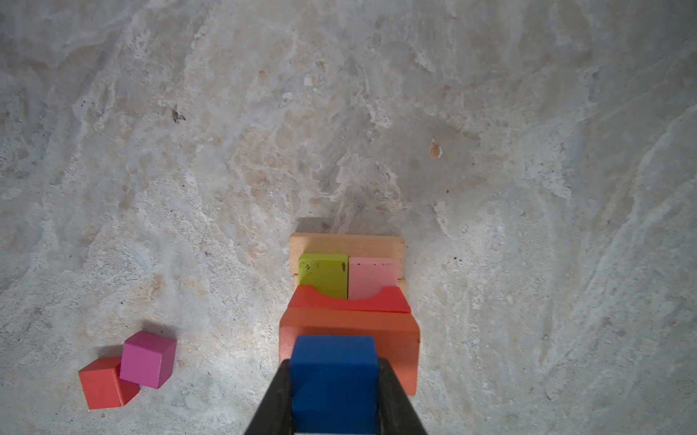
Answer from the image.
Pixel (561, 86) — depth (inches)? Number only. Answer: 6.0
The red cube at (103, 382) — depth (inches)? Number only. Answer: 7.2
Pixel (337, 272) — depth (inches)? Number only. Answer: 5.8
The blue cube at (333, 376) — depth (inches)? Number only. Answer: 3.2
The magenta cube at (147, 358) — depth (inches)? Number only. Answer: 7.0
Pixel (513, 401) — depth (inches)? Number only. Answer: 7.3
